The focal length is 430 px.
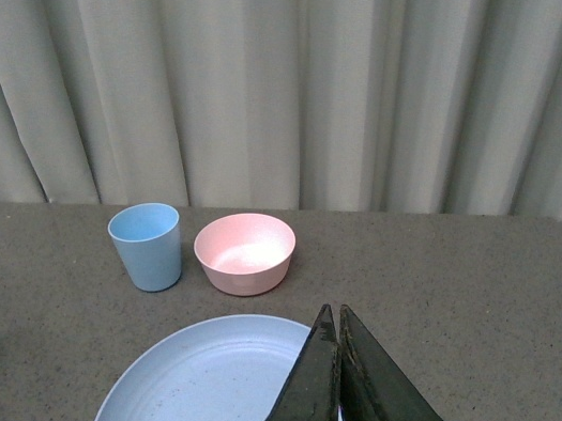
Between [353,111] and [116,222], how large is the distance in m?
0.33

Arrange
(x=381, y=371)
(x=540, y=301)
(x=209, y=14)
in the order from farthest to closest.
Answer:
(x=209, y=14)
(x=540, y=301)
(x=381, y=371)

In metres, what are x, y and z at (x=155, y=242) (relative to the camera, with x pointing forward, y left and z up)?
(0.454, 0.133, -0.034)

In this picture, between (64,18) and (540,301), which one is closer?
(540,301)

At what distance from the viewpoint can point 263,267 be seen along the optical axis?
539 mm

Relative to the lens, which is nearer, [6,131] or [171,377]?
[171,377]

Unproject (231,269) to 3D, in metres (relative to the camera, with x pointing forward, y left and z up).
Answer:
(0.536, 0.062, -0.075)

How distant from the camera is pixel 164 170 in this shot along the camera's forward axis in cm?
63.1

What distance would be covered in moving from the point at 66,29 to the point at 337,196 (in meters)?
0.43

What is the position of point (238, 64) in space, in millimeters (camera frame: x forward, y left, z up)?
(536, 53, 182)

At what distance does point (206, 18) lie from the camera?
1.702 ft

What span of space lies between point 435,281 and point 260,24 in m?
0.37

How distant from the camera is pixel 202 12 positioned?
0.52 metres

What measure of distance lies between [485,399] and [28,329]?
0.47 metres

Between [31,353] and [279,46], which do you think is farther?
[279,46]

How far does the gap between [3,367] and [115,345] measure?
0.10 meters

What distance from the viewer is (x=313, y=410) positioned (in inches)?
2.62

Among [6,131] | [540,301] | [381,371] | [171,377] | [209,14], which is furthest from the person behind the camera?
[6,131]

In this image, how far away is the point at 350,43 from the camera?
0.53m

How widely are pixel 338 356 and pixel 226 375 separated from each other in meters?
0.34

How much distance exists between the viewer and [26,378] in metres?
0.40

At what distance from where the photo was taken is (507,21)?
52.7 cm

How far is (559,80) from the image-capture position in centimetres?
56.2
